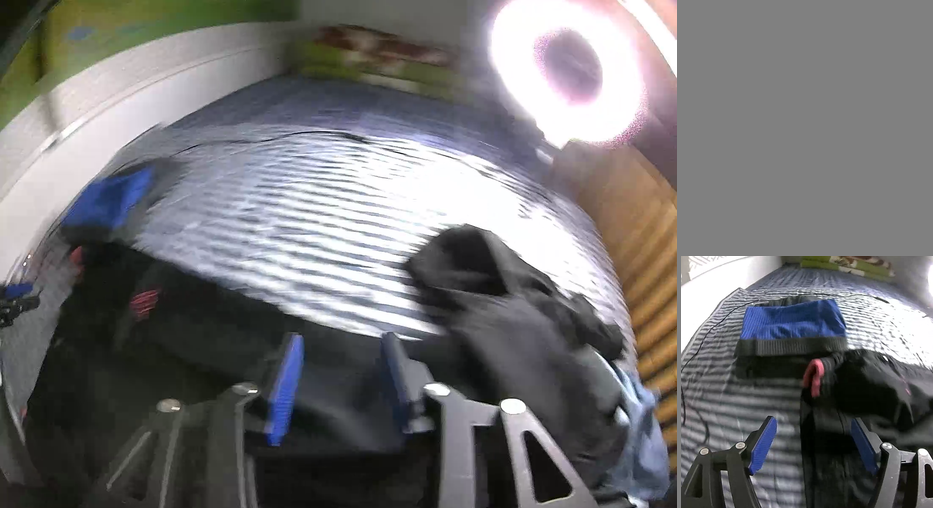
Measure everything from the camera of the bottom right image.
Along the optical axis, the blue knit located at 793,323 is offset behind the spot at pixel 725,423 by 44mm.
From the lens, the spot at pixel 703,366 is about 257mm away.
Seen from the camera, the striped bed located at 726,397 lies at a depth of 220mm.
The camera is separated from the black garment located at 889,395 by 194mm.
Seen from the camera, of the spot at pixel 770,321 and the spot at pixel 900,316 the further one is the spot at pixel 900,316.
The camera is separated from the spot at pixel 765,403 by 218mm.
